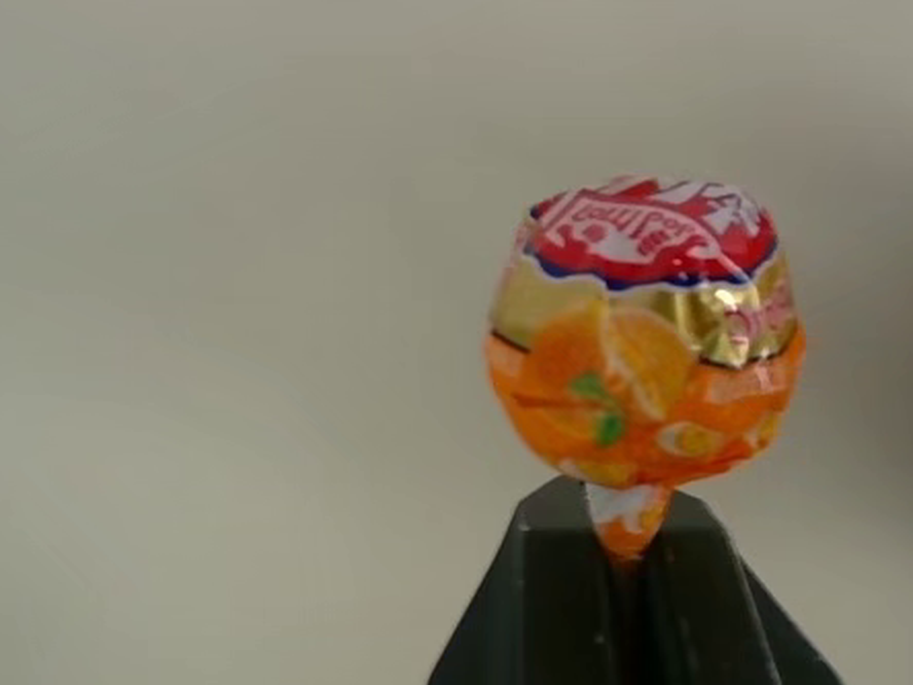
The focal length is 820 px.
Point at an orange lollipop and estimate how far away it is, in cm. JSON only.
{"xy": [642, 350], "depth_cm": 6.9}
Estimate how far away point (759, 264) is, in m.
0.074
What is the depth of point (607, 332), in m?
0.070
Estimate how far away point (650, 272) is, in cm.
7.1
